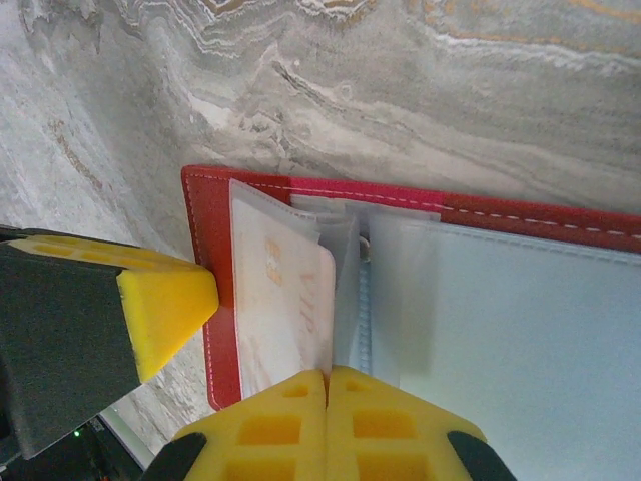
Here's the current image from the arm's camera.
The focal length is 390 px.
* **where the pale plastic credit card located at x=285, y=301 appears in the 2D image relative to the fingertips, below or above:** above
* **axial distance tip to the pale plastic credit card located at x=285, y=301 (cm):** 1.9
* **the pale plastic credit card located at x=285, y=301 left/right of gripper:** left
